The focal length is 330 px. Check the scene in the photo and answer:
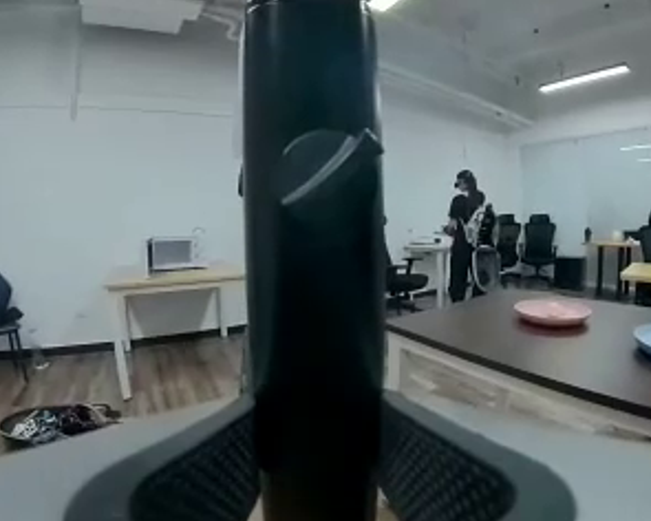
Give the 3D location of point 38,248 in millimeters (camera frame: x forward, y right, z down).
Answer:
(2275, -2401, -67)

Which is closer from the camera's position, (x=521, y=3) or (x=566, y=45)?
(x=521, y=3)

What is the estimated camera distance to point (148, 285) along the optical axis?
1.896m

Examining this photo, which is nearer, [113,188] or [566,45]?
[113,188]

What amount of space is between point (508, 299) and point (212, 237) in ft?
8.472

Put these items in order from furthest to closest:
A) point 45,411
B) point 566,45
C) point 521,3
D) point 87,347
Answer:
point 566,45
point 521,3
point 87,347
point 45,411

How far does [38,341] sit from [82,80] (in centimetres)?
230.9

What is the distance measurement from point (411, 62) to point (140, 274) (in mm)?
4013

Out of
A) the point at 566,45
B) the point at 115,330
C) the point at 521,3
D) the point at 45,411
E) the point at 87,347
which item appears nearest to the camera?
the point at 45,411

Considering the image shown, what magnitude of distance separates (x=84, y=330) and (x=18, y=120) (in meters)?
1.904

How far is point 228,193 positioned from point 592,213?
5.257 meters

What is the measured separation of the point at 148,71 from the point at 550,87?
4943 millimetres

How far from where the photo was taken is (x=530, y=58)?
4402mm

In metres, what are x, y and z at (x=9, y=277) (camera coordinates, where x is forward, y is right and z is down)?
(2.154, -2.624, 0.181)

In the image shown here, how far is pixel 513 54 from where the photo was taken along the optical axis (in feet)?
14.298

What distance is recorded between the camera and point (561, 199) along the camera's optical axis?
482.4 centimetres

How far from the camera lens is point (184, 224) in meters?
2.931

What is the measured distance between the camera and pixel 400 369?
3.582 ft

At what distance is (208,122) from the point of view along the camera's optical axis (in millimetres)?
2941

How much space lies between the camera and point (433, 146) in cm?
448.6

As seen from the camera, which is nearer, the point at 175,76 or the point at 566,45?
the point at 175,76

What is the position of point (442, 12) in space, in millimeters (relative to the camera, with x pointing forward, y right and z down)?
(3412, 1483, -3085)

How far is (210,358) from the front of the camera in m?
2.632
